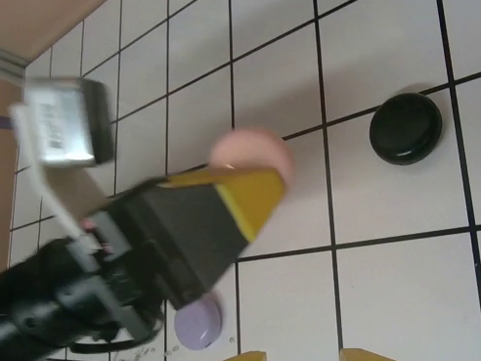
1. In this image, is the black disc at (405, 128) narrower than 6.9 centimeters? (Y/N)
Y
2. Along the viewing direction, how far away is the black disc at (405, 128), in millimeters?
approx. 256 millimeters
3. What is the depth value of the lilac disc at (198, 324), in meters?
approx. 0.345 meters
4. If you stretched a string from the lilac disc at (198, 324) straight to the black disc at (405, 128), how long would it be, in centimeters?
approx. 23.8 centimeters
